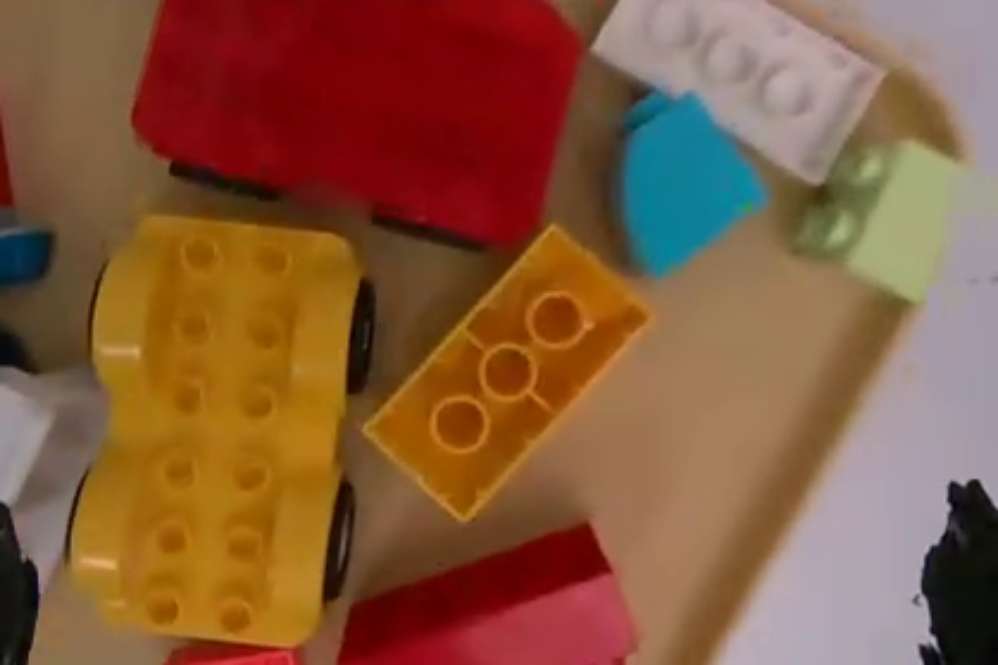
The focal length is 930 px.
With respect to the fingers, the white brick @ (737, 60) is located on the right.
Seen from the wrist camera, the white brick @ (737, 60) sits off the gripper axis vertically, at 0.8 cm up.
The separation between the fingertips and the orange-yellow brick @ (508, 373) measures 12.0 cm.
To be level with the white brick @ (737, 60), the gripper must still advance 15.1 cm.
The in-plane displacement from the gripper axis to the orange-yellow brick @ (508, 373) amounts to 0.9 cm right and 5.3 cm down.
